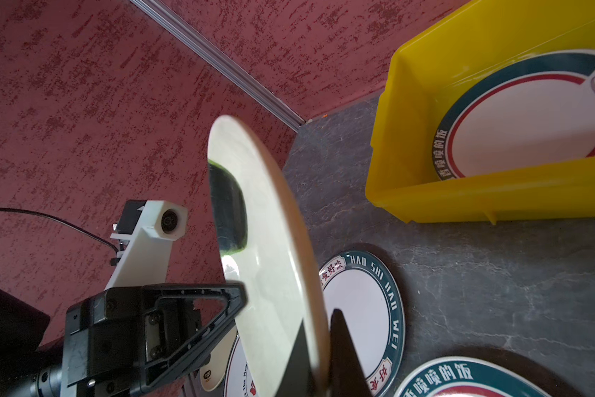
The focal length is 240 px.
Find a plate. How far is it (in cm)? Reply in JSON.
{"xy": [356, 279], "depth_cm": 35.5}
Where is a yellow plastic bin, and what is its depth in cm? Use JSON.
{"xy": [521, 21], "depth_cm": 28.2}
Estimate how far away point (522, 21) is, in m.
0.282
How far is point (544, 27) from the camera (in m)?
0.279
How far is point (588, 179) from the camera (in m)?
0.149
